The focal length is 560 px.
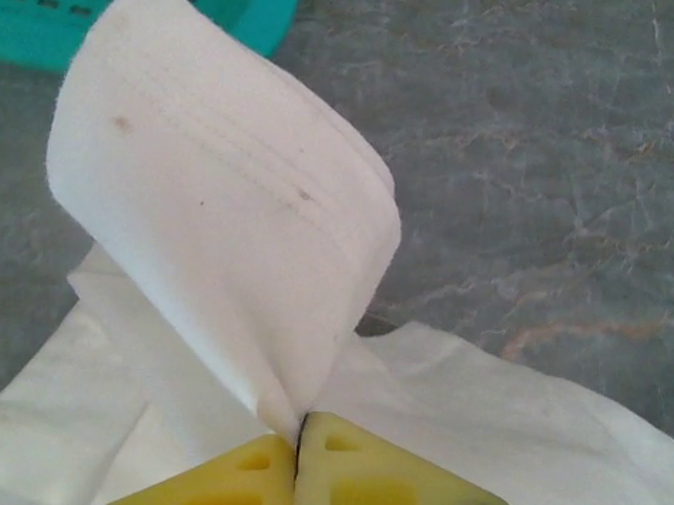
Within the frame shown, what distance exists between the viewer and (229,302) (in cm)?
9.7

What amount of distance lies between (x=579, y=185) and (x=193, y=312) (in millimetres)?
235

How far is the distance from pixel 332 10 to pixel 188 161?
7.80 inches

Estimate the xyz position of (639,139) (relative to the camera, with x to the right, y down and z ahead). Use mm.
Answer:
(148, -55, 284)

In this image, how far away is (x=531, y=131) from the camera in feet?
0.906

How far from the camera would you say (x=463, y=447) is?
0.744ft

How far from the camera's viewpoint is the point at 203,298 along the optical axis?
9.6 centimetres

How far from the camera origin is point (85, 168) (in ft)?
0.307

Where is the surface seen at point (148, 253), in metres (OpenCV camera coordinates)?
(-0.033, 0.000, 0.095)

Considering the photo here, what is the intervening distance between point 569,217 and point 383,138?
0.319ft

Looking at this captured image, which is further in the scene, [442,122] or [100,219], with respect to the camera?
[442,122]

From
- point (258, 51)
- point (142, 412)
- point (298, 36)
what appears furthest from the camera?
point (298, 36)

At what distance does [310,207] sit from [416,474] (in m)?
0.047

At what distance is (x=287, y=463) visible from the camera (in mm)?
77

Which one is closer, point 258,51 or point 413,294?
point 258,51

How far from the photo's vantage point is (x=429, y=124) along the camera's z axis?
0.269m

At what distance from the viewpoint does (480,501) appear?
0.219 feet

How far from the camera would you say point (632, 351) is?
0.909 feet

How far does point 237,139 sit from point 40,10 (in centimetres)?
20.8

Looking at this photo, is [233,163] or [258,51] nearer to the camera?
[233,163]

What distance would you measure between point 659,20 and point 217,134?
0.282 m

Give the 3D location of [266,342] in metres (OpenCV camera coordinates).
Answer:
(-0.013, 0.016, 0.099)

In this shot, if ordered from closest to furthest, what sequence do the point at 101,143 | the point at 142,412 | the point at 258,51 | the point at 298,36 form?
the point at 101,143 < the point at 258,51 < the point at 142,412 < the point at 298,36
